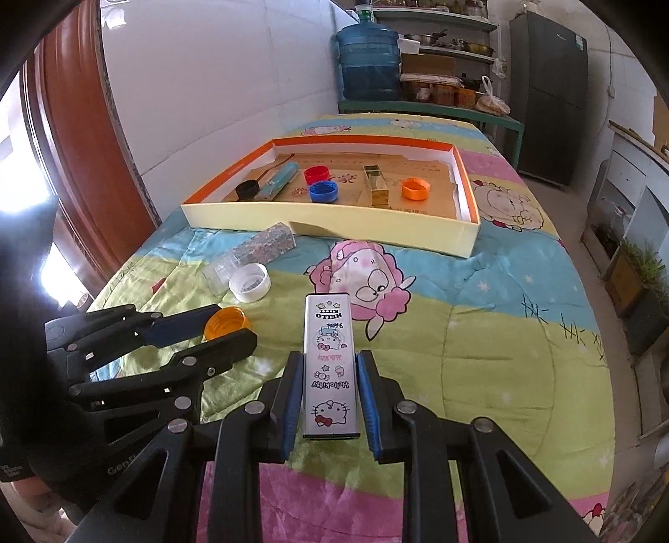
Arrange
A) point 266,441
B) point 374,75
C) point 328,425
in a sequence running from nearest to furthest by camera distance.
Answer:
point 266,441
point 328,425
point 374,75

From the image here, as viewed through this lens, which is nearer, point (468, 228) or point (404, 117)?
point (468, 228)

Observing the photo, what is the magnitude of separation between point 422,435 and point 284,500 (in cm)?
8.1

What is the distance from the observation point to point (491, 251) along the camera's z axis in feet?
0.62

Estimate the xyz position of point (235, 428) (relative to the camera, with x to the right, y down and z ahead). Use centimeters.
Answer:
(-2.9, 4.2, 6.6)

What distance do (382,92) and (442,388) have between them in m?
1.14

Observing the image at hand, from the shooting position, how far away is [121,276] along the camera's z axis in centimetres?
22.6

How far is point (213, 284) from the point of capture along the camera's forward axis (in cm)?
19.4

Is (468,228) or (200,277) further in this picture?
(200,277)

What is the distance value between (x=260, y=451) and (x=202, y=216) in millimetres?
252

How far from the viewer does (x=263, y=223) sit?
0.23 meters

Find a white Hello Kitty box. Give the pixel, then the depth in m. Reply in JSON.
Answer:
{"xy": [330, 368], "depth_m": 0.116}

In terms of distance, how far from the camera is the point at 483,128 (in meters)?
1.48

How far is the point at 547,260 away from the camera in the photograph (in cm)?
17.6

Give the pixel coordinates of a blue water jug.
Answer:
(368, 62)

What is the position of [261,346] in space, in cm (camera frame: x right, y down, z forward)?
(-4.4, 3.4, 15.4)

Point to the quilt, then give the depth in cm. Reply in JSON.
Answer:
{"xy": [480, 334], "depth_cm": 14.1}

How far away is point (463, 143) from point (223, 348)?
1.805 feet

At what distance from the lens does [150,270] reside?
22.3 cm

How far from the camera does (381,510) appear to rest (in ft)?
0.28
